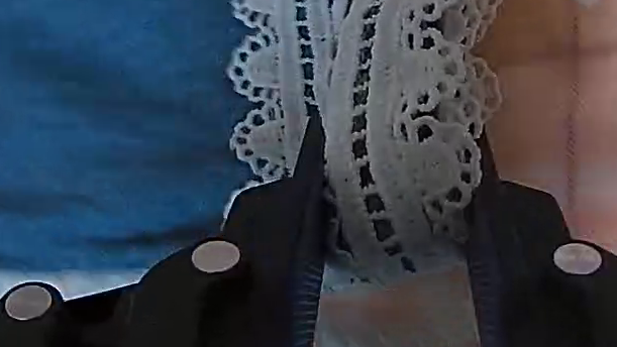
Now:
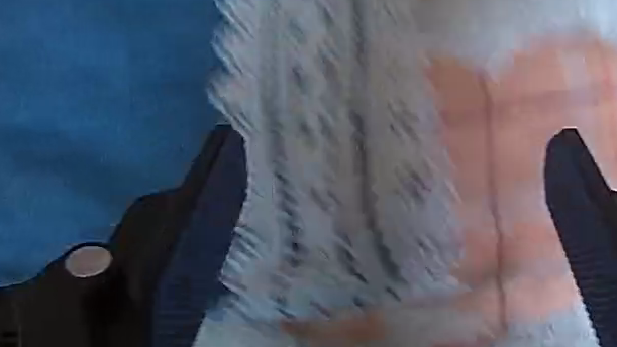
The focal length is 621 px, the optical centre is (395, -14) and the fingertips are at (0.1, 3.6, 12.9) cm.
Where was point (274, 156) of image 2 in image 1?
[298, 74]
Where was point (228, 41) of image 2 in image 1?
out of view
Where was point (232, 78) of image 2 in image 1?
out of view
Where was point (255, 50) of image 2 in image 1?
out of view
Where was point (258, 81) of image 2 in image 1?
out of view
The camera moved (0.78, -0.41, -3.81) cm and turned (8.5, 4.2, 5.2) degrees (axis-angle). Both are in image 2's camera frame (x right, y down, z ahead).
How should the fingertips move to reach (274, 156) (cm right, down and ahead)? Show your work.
Match in image 1: (298, 74)
Lens distortion: too large to triangulate
Estimated depth ≈ 16.9 cm
Right of the camera ≈ -3.4 cm
Down from the camera ≈ 4.8 cm
Offset = (right, down, depth) − fingertips = (-3.4, 4.8, 16.9) − (0.1, 3.6, 12.9) = (-3.5, 1.2, 4.0) cm
Is that point where the fingertips would close? no
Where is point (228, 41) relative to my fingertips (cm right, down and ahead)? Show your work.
Match in image 1: out of view, so can't triangulate
Estimated depth ≈ 20.4 cm
Right of the camera = (x − centre x) × depth / focal length = (228 − 395) × 20.4 / 621 = -5.5 cm
Down from the camera = (y − centre y) × depth / focal length = (41 − (-14)) × 20.4 / 621 = 1.8 cm
Offset = (right, down, depth) − fingertips = (-5.5, 1.8, 20.4) − (0.1, 3.6, 12.9) = (-5.6, -1.8, 7.5) cm
Is that point where the fingertips would close? no
